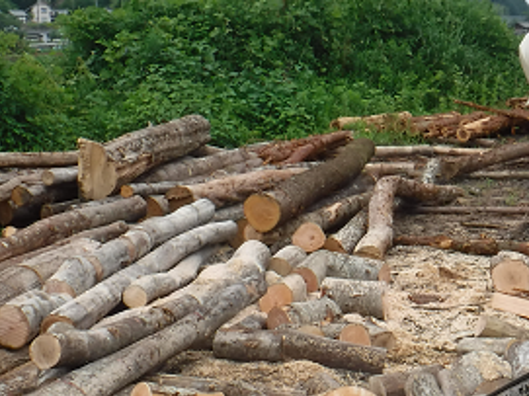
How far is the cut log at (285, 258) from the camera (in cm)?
672.7
